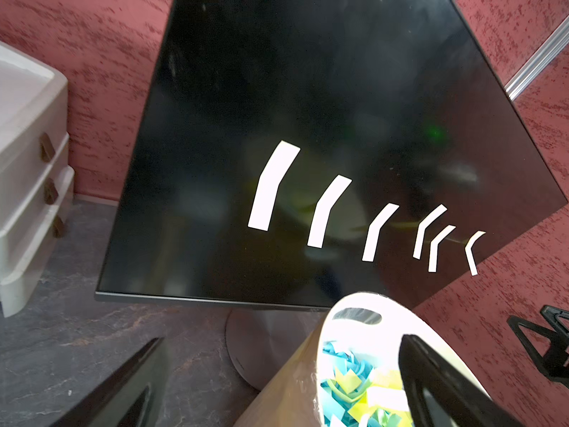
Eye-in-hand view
| gripper advance to level with the narrow yellow sticky note at x=349, y=381 | 11.7 cm |
| lateral correction for the narrow yellow sticky note at x=349, y=381 | right by 8.2 cm |
| Wrist image vertical direction from the gripper axis for the narrow yellow sticky note at x=349, y=381 | down |
